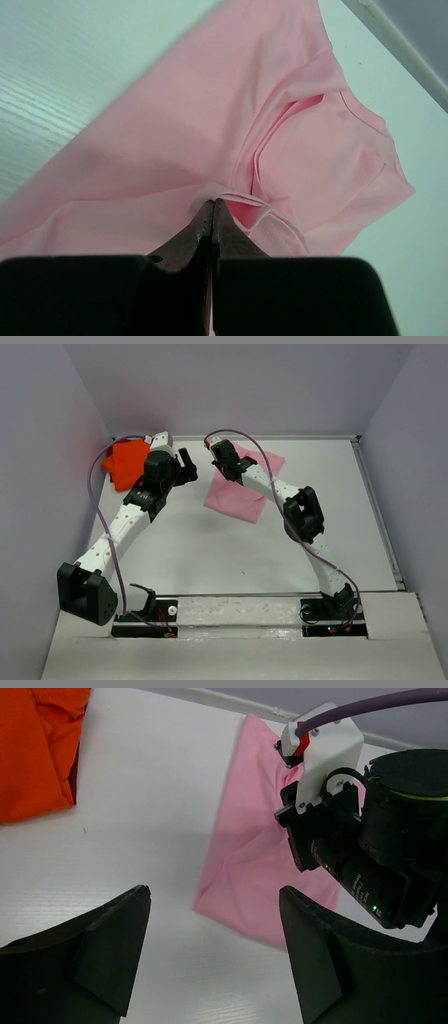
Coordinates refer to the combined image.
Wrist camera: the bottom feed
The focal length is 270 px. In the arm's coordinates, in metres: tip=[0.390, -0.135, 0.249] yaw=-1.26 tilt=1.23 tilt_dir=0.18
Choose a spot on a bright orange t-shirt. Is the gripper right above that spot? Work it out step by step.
Bright orange t-shirt: pixel (35, 751)
Spot straight below the gripper: (162, 924)
Error right in the image ≈ -0.163 m
Error up in the image ≈ 0.186 m
Image right, in the arm's axes = (cos(yaw), sin(yaw)) = (cos(-1.26), sin(-1.26)) = (0.306, -0.952)
Image up, in the arm's axes = (-sin(yaw), cos(yaw)) = (0.952, 0.306)
Move = error right × image right + error up × image up = -0.163 × (0.306, -0.952) + 0.186 × (0.952, 0.306) = (0.127, 0.212) m
Target = tip + move = (0.390, -0.135) + (0.127, 0.212) = (0.517, 0.077) m
Distance to move = √(0.127² + 0.212²) = 0.247 m
Lined up (within 0.02 m)? 0.247 ≥ 0.02, so no
